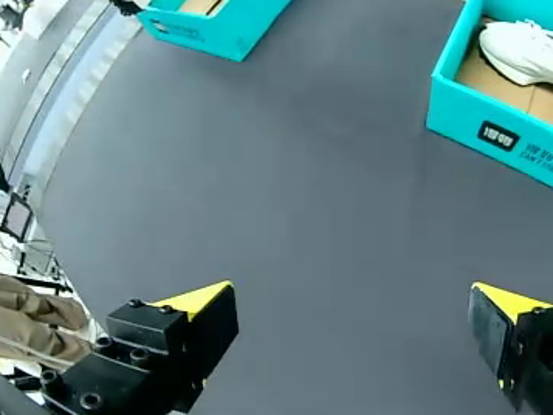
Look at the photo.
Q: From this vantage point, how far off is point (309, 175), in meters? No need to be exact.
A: 0.52m
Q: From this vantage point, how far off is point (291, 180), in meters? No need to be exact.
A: 0.53m
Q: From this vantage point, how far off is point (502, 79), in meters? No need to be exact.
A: 0.43m
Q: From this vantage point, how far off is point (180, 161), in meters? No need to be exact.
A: 0.63m
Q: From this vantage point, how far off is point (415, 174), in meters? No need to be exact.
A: 0.46m
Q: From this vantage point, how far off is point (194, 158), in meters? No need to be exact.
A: 0.62m
